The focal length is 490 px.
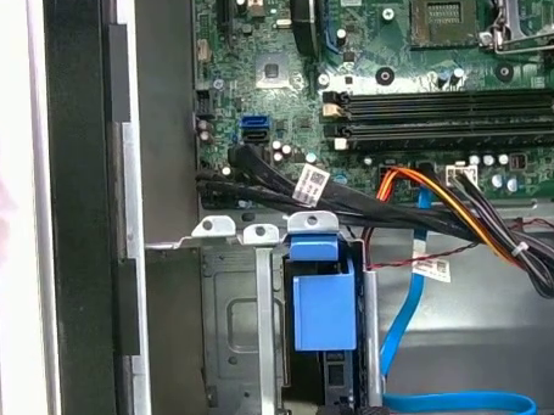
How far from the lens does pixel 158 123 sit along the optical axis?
213mm

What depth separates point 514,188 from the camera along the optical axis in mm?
287

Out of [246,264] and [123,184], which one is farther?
[246,264]

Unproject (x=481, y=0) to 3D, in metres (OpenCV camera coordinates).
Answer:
(0.129, -0.130, 0.302)

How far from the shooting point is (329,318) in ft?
0.536

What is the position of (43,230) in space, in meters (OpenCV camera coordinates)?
(-0.161, 0.017, 0.346)

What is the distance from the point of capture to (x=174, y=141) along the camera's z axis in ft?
0.816

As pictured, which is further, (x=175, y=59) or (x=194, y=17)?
(x=194, y=17)

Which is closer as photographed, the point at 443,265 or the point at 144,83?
the point at 144,83

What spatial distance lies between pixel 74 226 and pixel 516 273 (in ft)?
0.891

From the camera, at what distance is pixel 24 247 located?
347mm

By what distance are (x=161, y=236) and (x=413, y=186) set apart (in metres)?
0.150

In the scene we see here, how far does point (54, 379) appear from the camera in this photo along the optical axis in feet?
1.115

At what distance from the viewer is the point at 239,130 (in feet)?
1.027

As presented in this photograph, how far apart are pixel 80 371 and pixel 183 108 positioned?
0.531ft

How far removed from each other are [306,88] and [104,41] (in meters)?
0.169

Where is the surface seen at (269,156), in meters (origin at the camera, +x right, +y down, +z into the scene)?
(-0.004, -0.031, 0.303)

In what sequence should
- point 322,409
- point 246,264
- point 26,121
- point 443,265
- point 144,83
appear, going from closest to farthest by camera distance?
point 322,409, point 144,83, point 443,265, point 246,264, point 26,121

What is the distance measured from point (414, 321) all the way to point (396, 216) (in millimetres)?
108

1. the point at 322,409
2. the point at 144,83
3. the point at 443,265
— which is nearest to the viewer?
the point at 322,409

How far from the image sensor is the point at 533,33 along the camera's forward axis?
11.65 inches

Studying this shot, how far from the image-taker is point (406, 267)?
31.7 cm

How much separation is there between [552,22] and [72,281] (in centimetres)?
30.8
